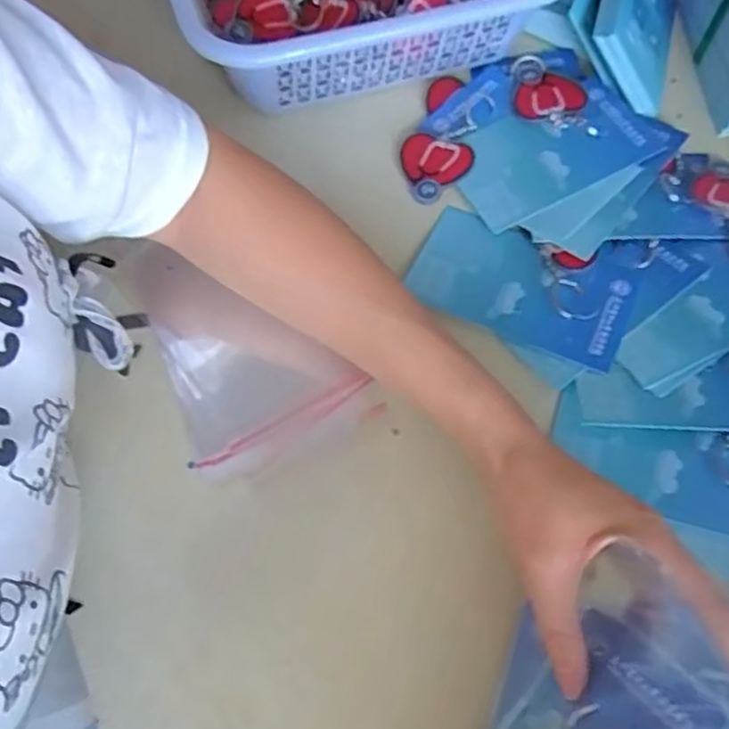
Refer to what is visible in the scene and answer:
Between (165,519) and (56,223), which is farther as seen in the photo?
(165,519)

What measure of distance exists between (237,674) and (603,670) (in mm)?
182

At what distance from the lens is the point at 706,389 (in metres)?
0.406

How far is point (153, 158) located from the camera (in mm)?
339

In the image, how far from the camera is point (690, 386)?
0.406 metres

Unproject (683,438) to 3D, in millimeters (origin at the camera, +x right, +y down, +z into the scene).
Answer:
(181, 42, 398)

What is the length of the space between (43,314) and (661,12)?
496mm

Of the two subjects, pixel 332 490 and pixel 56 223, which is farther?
pixel 332 490

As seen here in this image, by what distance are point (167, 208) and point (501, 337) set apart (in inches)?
8.15

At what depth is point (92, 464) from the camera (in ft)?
1.288

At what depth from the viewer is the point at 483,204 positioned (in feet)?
1.555

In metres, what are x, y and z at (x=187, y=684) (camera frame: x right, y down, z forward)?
(-0.090, 0.163, 0.358)

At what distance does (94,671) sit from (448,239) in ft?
1.070

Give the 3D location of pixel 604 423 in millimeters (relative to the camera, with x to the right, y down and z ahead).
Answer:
(136, 34, 398)

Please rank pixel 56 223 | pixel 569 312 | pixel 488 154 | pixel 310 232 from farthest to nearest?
pixel 488 154 > pixel 569 312 > pixel 310 232 > pixel 56 223

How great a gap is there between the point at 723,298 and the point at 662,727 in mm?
266

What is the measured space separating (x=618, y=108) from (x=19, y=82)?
398 millimetres

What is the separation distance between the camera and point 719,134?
507mm

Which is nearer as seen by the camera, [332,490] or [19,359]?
[19,359]

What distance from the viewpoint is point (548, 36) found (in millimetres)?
544

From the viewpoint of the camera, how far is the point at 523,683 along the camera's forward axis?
1.112 feet

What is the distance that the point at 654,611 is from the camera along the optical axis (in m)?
0.299

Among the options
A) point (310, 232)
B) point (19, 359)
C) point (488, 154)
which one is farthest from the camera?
point (488, 154)
